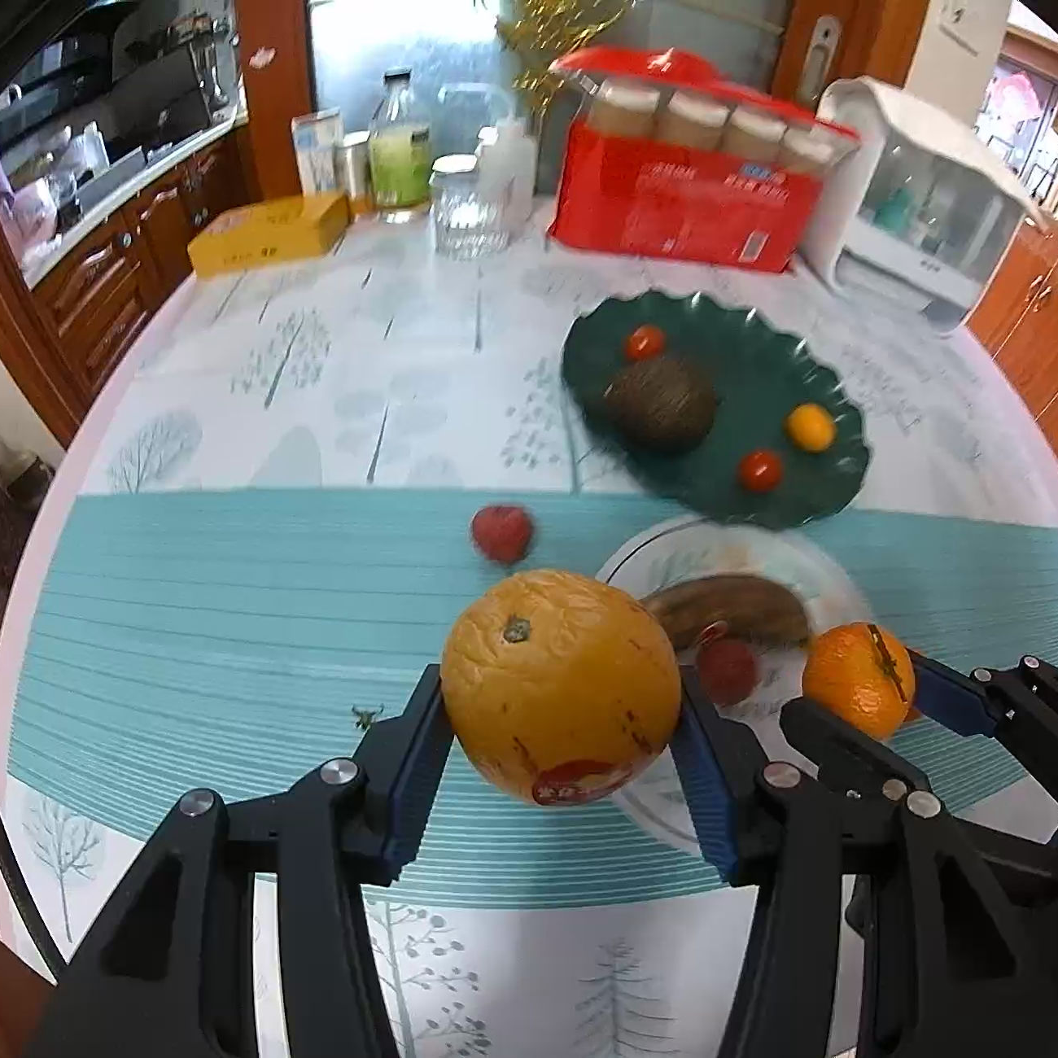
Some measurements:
If the photo were rotated 180 degrees, which side of the large orange at 562,688 would the tomato at 761,468 be on, right or left? Format: JSON
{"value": "left"}
To push the tomato at 761,468 aside, should the gripper travel along the right or left part of the frame? Format: JSON
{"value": "right"}
